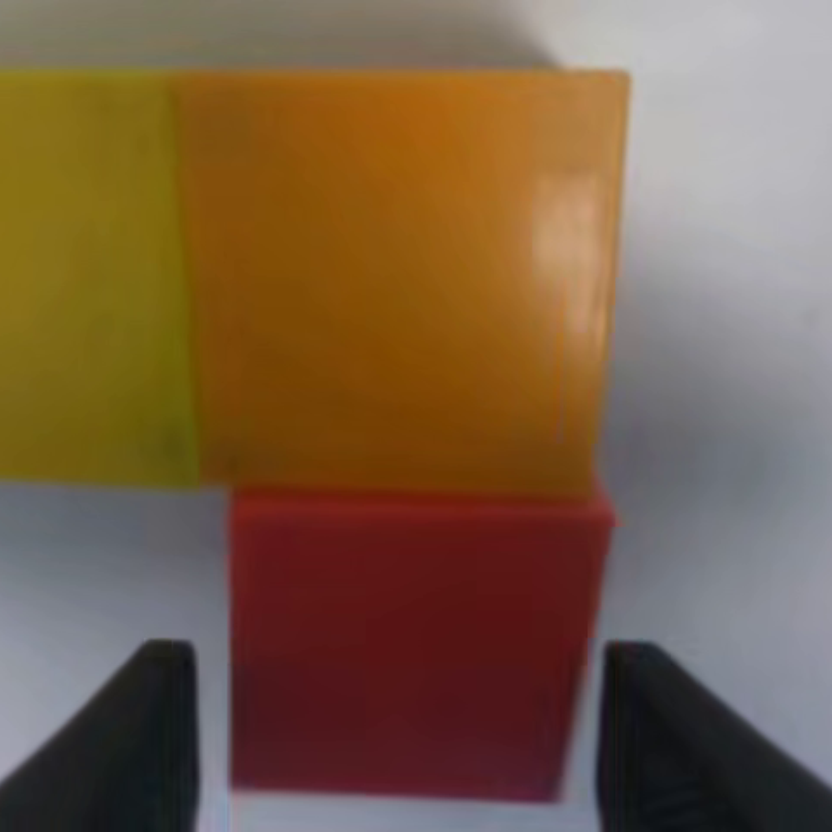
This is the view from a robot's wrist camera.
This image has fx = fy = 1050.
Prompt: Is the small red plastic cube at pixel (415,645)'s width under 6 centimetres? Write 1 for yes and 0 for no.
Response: 1

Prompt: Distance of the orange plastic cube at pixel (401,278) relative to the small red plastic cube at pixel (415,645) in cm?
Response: 4.2 centimetres

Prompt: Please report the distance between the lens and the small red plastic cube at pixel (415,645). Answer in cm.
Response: 12.0 centimetres

